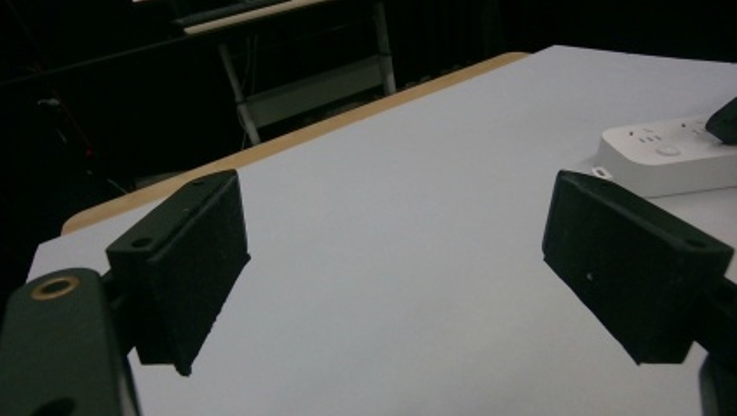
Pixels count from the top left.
Estimate depth: the spot at 166,42. Report lengths in meters. Just the number.
=> 1.024
For my depth test, please say which of the spot at 338,265 and the spot at 194,23 is the farther object.
=> spot at 194,23
Can you tell me which is farther away, the spot at 453,134 or the spot at 107,46?
=> spot at 107,46
Depth estimate for the spot at 462,115, please. Report lengths in meters. Just the number.
=> 0.509
How far from the camera would you say the spot at 122,25 is? Report lengths in meters. Just the number.
=> 1.084
